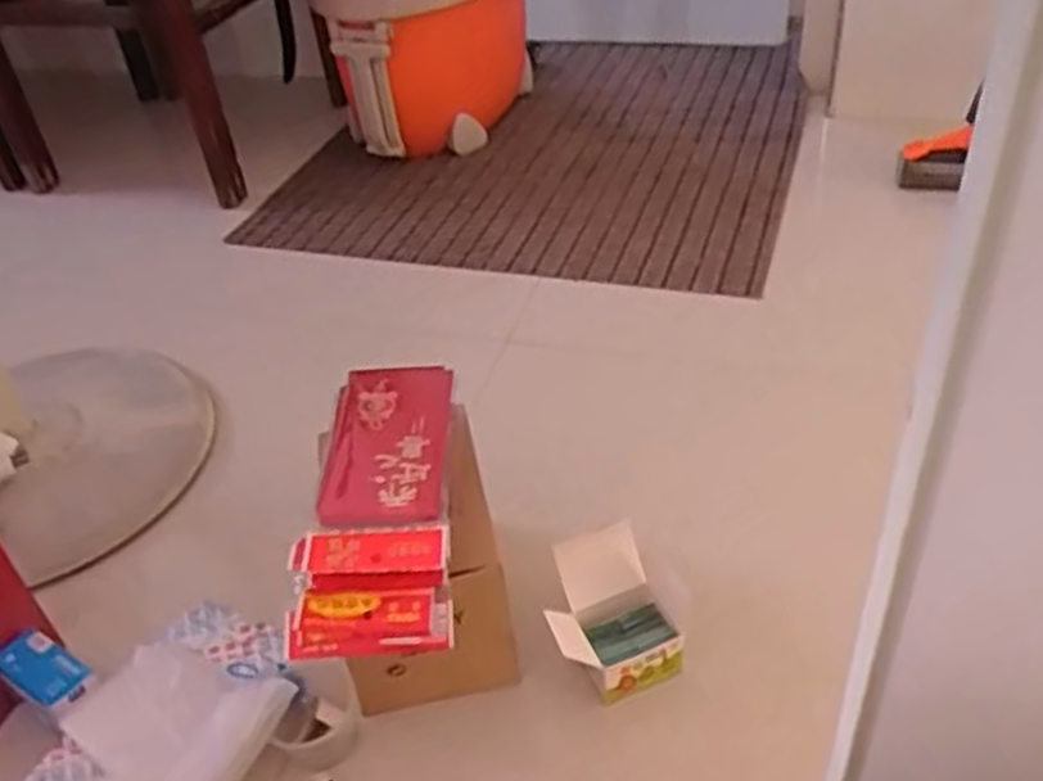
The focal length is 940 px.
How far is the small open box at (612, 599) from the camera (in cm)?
75.5
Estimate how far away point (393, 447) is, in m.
0.730
